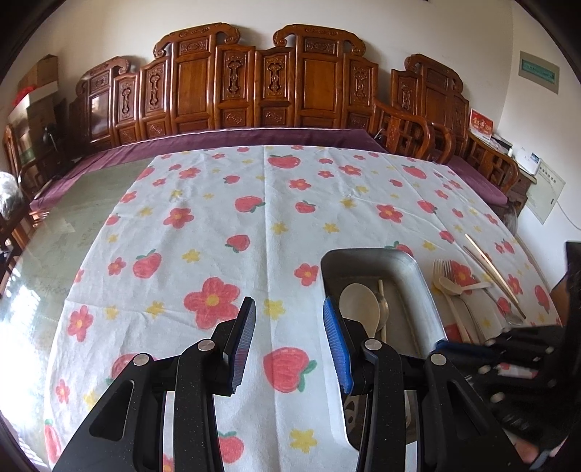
**Question:** Is the spot at x=165, y=277 in front of the spot at x=412, y=212, as seen from the camera?
**Answer:** yes

**Question:** Check which of the spot at x=327, y=70 and the spot at x=459, y=228 is farther from the camera.
**Answer:** the spot at x=327, y=70

**Question:** So how far away from us is the spot at x=265, y=433 in this picture?
**Answer:** 15.1 cm

**Question:** With the spot at x=366, y=342 as zero, what's the depth of the spot at x=256, y=185?
**Answer:** 35.0 cm

**Question:** Next, the distance between the spot at x=165, y=277 and the spot at x=459, y=228.
**Answer:** 55.7 cm

**Question:** Estimate the distance that separates the spot at x=412, y=212 and the spot at x=366, y=342.
**Answer:** 40.9 cm

